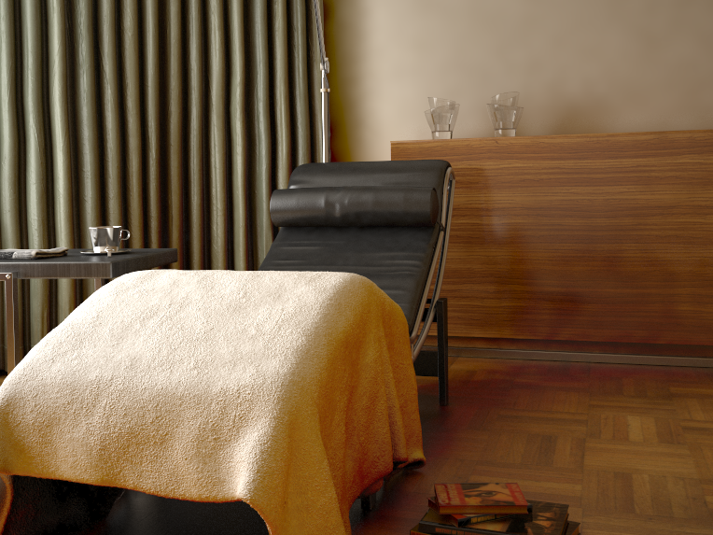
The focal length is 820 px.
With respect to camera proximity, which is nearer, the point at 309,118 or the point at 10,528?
the point at 10,528

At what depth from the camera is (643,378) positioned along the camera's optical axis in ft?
9.88

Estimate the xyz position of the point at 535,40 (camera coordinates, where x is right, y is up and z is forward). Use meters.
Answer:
(0.80, 1.01, 3.65)

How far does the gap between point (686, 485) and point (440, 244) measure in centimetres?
107

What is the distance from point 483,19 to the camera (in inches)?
146

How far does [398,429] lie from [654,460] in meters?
0.72

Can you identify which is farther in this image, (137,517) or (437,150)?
(437,150)

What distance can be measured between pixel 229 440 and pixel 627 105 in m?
2.76

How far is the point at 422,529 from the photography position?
1.65 metres

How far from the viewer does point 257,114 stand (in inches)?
142

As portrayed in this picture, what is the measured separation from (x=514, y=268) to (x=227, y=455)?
2142mm

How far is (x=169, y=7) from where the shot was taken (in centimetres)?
339

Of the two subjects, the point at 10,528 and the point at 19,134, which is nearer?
the point at 10,528

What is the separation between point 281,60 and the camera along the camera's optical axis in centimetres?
361

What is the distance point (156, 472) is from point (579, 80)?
281cm

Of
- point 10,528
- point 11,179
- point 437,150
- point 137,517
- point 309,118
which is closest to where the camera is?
point 10,528

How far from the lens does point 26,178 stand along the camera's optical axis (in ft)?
10.4

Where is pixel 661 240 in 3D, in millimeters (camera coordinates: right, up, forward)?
(1161, 105, 3165)

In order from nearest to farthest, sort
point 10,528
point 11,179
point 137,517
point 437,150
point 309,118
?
point 10,528 → point 137,517 → point 11,179 → point 437,150 → point 309,118

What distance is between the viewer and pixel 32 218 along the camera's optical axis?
3.15 metres

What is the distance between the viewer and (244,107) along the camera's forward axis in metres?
3.63

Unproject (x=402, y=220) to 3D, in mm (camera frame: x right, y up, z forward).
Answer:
(150, 152, 2677)

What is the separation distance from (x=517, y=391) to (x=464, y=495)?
3.94 feet
